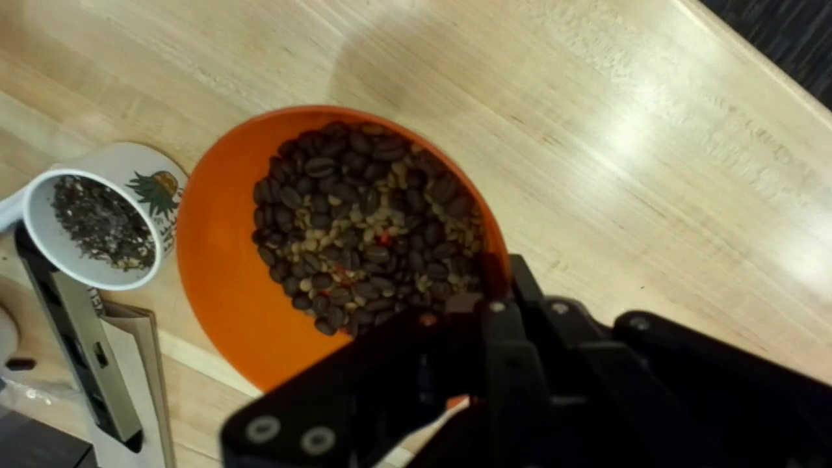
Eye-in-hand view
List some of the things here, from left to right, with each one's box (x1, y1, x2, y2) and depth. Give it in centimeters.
1. white mug: [21, 142, 187, 291], 27.7 cm
2. coffee bean: [280, 186, 303, 209], 19.0 cm
3. coffee bean: [292, 293, 312, 310], 20.7 cm
4. coffee bean: [304, 157, 335, 178], 18.2 cm
5. coffee bean: [310, 213, 333, 230], 19.0 cm
6. coffee bean: [311, 295, 330, 317], 20.5 cm
7. coffee bean: [314, 317, 337, 336], 20.8 cm
8. coffee bean: [318, 174, 340, 194], 18.4 cm
9. coffee bean: [330, 287, 352, 306], 20.2 cm
10. coffee bean: [332, 183, 359, 203], 18.4 cm
11. coffee bean: [354, 281, 380, 300], 19.7 cm
12. coffee bean: [359, 188, 380, 216], 18.4 cm
13. coffee bean: [363, 161, 391, 182], 18.1 cm
14. coffee bean: [364, 245, 391, 264], 19.1 cm
15. coffee bean: [365, 298, 395, 312], 19.8 cm
16. coffee bean: [406, 188, 428, 213], 18.2 cm
17. coffee bean: [424, 222, 445, 247], 18.4 cm
18. coffee bean: [426, 262, 448, 281], 18.7 cm
19. coffee bean: [430, 281, 453, 300], 18.9 cm

